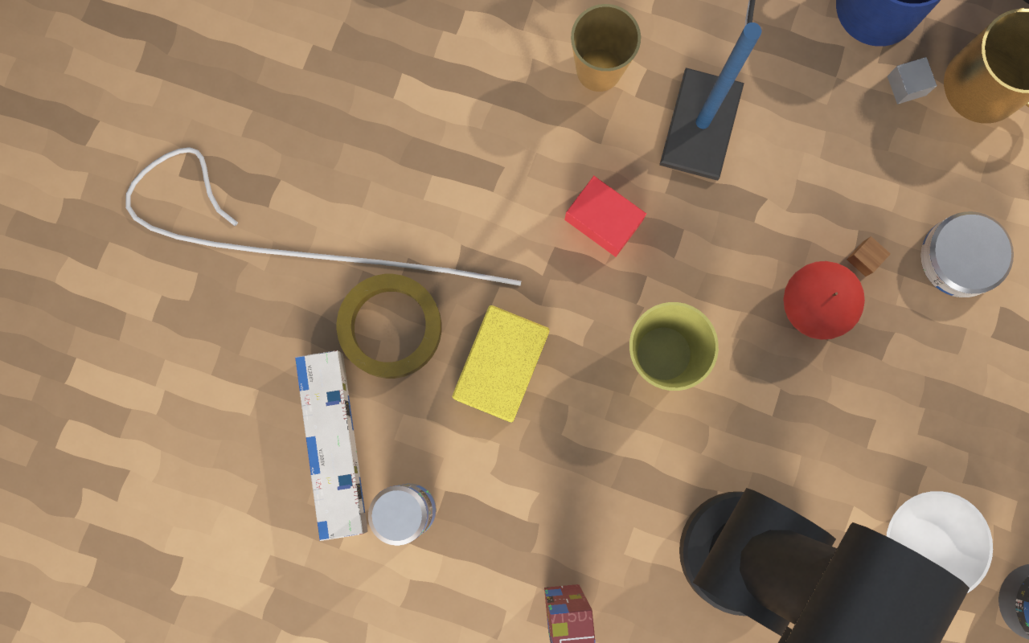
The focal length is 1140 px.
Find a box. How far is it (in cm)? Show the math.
Position in the image: (331, 445)
Endpoints: (318, 354), (343, 536)
Size in the image = √((343 - 318)² + (536 - 354)²) = 184 px
Actual size ≈ 18.2 cm
Distance = focal length × actual size / size in the image = 1140 × 18.2 / 184 = 112.8 cm
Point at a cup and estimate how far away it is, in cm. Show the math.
Position in the image: (604, 45)
Endpoints: (578, 78), (624, 9)
Size in the image = √((624 - 578)² + (78 - 9)²) = 83 px
Actual size ≈ 8.2 cm
Distance = focal length × actual size / size in the image = 1140 × 8.2 / 83 = 112.6 cm
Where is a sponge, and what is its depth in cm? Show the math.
Position in the image: (501, 363)
Endpoints: (482, 410), (519, 317)
Size in the image = √((519 - 482)² + (410 - 317)²) = 100 px
Actual size ≈ 10.1 cm
Distance = focal length × actual size / size in the image = 1140 × 10.1 / 100 = 115.1 cm
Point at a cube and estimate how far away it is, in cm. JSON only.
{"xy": [912, 80], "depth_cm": 118.0}
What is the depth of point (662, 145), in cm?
120.5
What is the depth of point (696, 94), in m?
1.197
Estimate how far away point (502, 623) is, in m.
1.145
